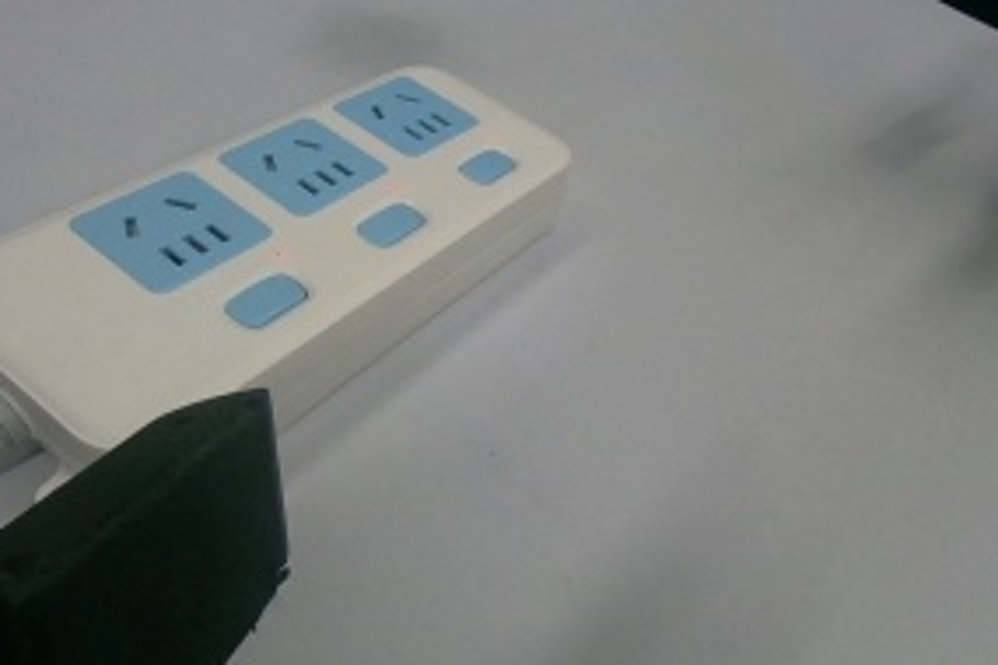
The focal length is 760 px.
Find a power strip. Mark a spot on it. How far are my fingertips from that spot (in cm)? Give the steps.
Where the fingertips would meet: pixel (650, 407), depth: about 11.2 cm
Power strip: pixel (239, 274), depth: about 18.0 cm
Forward = object depth - fingertip depth = 18.0 - 11.2 = 6.8 cm
Right of the fingertips: about -9.1 cm
Down from the fingertips: about -2.8 cm
Total distance = sqrt(forward^2 + right^2 + down^2) = sqrt(6.8^2 + (-9.1)^2 + (-2.8)^2) = 11.7 cm
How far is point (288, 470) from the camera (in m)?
0.180
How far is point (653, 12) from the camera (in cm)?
40.6
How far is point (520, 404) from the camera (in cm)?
20.9
